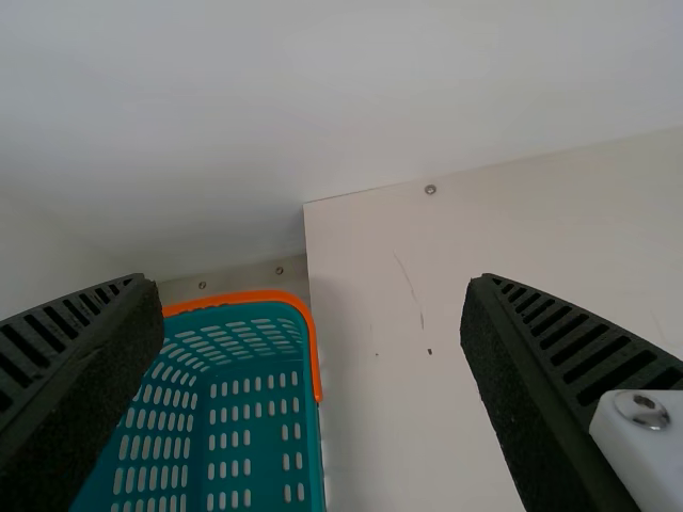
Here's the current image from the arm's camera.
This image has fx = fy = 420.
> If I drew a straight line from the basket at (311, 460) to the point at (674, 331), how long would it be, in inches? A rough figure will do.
15
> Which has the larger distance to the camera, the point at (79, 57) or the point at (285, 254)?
point at (285, 254)
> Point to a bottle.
Not in view
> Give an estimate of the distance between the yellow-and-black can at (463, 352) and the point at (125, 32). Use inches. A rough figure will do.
Not in this picture
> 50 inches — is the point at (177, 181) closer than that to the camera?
Yep
